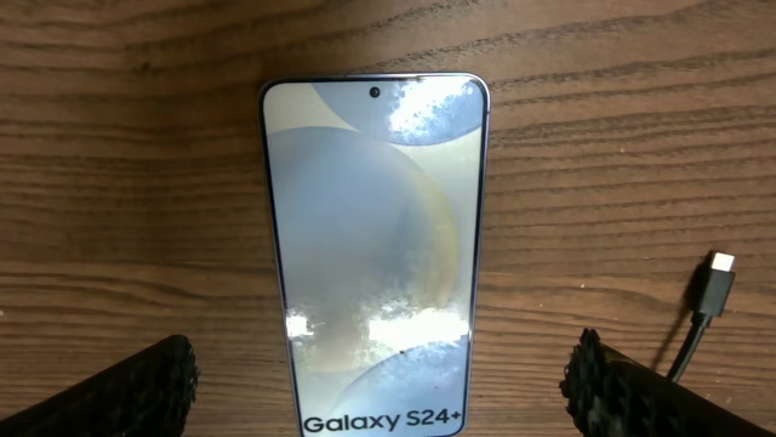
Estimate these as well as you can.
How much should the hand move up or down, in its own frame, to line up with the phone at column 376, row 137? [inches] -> 1.5 up
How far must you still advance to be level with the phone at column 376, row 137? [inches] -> 2.6
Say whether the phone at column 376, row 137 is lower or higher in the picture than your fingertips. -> higher
